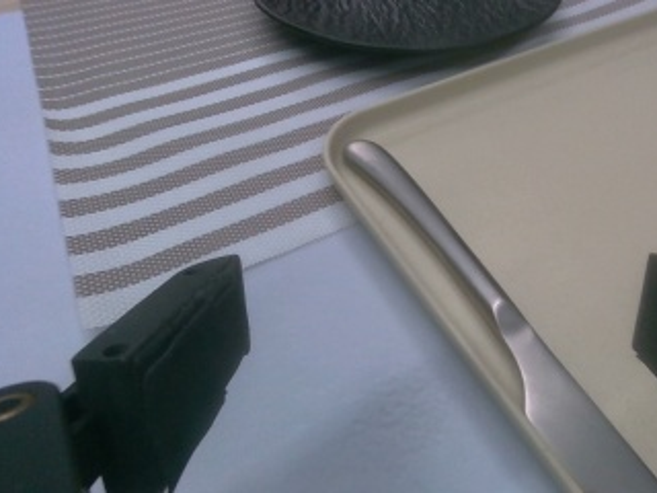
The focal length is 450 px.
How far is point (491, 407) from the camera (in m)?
0.147
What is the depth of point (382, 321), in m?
0.165
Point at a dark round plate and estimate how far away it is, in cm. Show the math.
Pixel: (372, 25)
Edge pixels: (288, 25), (532, 25)
Span in pixels = 532 − 288 = 244 px
True span ≈ 14.3 cm
Distance from the camera = focal length × true span ÷ span in pixels = 450 × 14.3 ÷ 244 = 26.4 cm
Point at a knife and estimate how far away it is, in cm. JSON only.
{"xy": [606, 467], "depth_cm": 13.5}
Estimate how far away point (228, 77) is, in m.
0.258
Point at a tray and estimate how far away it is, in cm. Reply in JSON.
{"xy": [627, 144], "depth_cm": 22.6}
